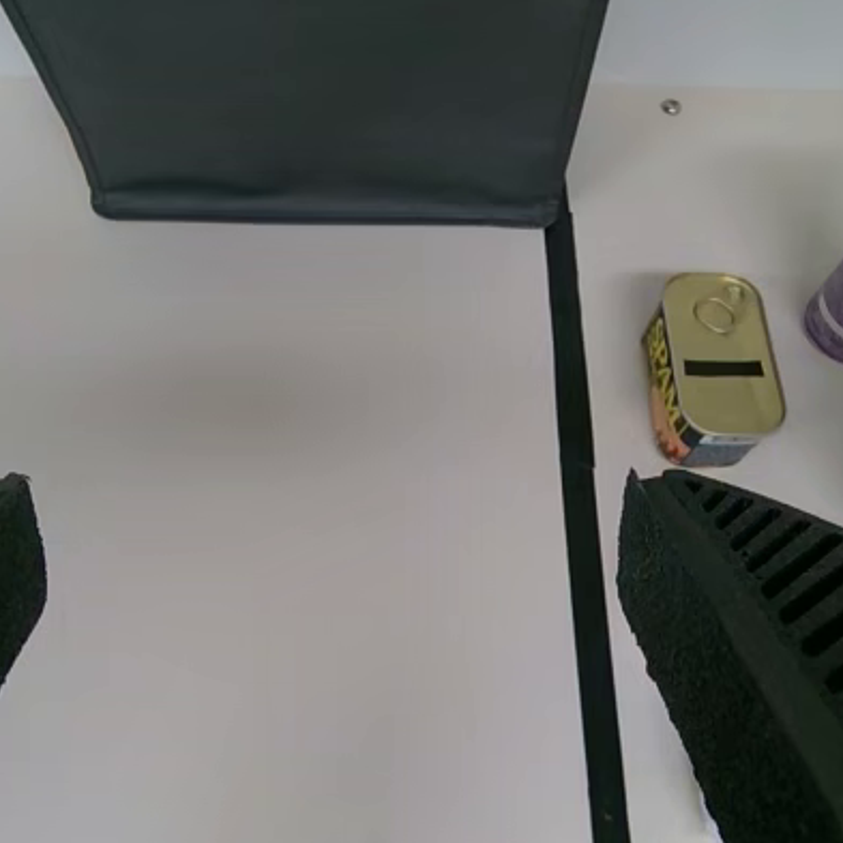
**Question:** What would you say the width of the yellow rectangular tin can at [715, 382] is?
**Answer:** Roughly 64 mm

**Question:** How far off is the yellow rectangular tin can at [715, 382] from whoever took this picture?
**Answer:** Roughly 444 mm

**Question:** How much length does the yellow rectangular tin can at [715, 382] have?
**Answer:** Roughly 109 mm

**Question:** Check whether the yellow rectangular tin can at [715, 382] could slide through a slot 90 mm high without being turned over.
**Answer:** Yes

